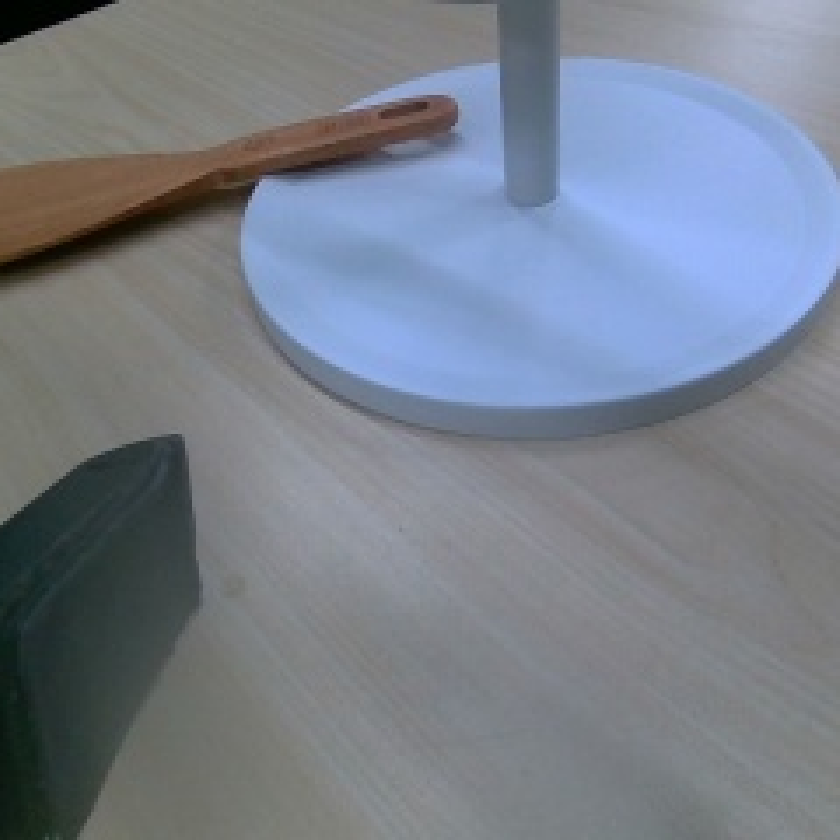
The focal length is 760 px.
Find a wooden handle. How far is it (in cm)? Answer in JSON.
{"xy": [341, 134], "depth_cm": 28.7}
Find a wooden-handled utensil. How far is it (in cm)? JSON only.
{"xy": [12, 215], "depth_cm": 29.5}
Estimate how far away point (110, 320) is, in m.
0.263
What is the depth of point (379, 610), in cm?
18.0
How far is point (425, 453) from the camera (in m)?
0.211
